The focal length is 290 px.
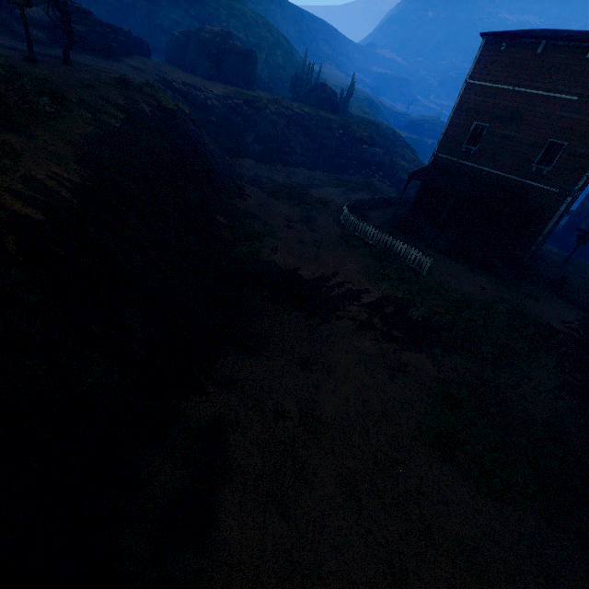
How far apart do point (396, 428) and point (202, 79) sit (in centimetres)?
3708

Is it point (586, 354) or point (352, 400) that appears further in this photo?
point (586, 354)

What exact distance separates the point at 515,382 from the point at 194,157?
1904 centimetres

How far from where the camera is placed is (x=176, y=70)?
29391 millimetres

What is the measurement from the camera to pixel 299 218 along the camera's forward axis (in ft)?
63.2

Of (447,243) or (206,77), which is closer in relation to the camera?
(447,243)

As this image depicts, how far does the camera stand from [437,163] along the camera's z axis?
19.7 m

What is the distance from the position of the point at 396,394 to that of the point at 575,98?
1719cm

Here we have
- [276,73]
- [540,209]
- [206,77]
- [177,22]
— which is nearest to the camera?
[540,209]

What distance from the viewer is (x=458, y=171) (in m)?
18.9

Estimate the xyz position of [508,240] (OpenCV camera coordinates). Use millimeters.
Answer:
(13112, -3299, 18047)

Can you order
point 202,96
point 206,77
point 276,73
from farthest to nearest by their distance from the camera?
1. point 276,73
2. point 206,77
3. point 202,96

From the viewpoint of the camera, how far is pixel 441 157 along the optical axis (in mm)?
19438

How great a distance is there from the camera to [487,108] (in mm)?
17094

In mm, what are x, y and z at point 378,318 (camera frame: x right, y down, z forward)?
(3943, 1142, 13789)

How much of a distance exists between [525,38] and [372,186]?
17.7 meters

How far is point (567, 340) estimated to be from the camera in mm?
14570

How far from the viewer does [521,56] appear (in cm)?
1557

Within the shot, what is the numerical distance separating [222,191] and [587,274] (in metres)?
26.8

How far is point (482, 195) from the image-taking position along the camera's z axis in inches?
662

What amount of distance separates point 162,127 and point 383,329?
1501cm

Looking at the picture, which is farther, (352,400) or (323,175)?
(323,175)

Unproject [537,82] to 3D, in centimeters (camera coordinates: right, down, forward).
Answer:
(1272, -1109, 1539)
